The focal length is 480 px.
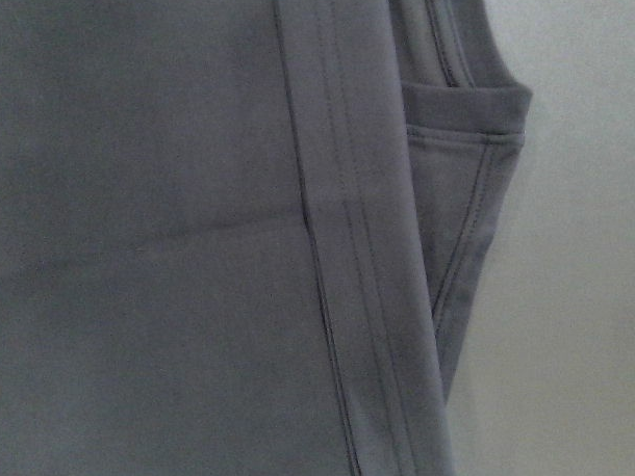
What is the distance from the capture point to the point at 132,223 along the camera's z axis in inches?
7.24

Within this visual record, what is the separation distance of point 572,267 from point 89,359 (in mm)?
191

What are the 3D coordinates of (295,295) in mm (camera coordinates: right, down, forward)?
(-9, 22, 185)

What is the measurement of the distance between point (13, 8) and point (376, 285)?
0.176 meters

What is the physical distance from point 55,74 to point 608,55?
0.721 feet

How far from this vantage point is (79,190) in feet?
0.602

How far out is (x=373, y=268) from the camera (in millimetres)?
182

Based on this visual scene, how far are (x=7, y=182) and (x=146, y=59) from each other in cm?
7.0

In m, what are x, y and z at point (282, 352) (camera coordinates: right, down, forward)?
(-0.013, 0.044, 0.184)

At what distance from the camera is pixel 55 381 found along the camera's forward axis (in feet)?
0.594

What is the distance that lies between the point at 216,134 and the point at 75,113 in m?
0.054

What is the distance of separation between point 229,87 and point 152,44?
0.112 feet

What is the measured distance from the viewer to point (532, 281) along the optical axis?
192mm

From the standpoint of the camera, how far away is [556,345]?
0.629 feet

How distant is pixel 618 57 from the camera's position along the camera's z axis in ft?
0.638

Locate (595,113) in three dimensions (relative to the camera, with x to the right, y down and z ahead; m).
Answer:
(0.113, -0.050, 0.194)

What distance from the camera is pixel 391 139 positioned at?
0.182 metres

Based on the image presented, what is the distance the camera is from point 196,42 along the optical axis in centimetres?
18.6
